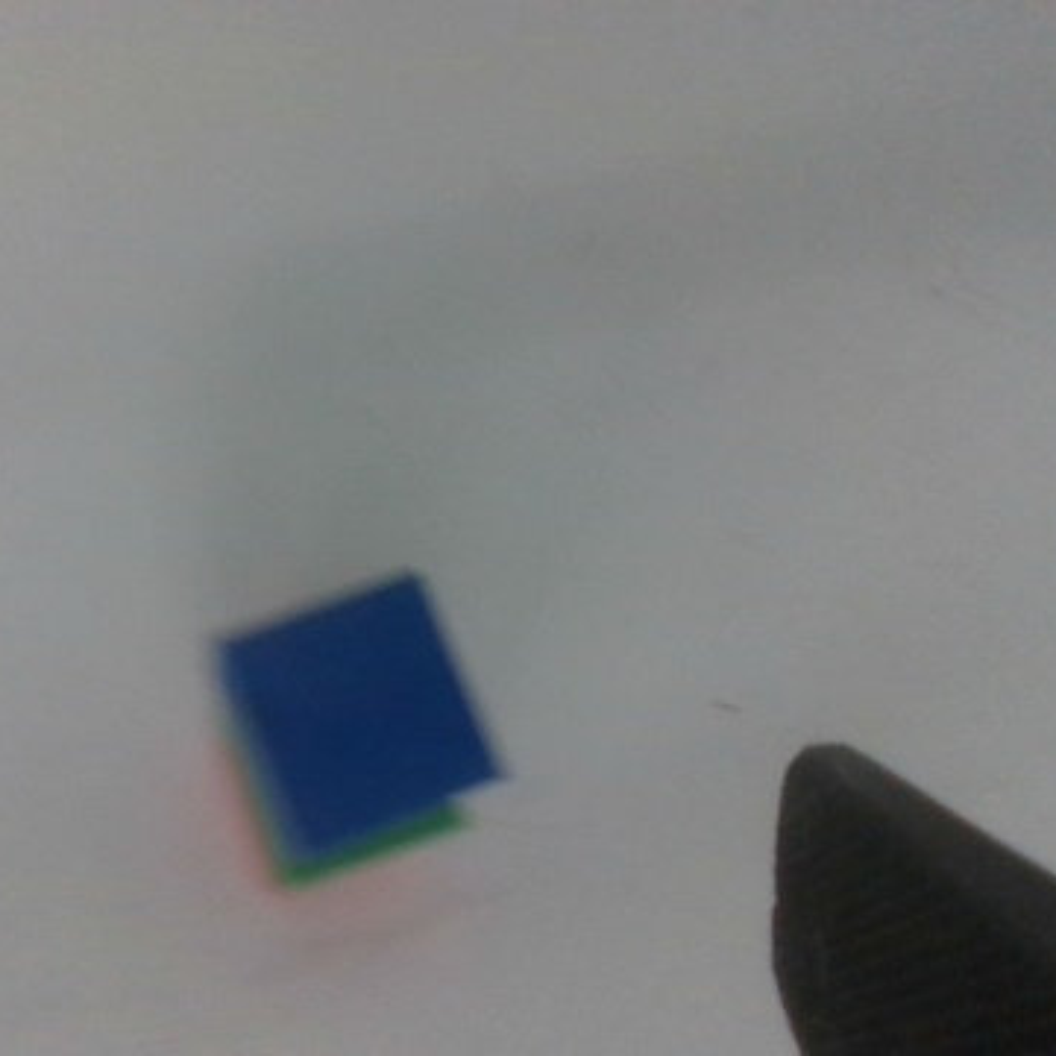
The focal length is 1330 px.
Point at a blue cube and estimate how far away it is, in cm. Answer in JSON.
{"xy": [365, 749], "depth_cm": 27.2}
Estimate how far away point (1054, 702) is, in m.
0.47
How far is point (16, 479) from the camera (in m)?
0.44
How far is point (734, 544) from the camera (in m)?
0.47
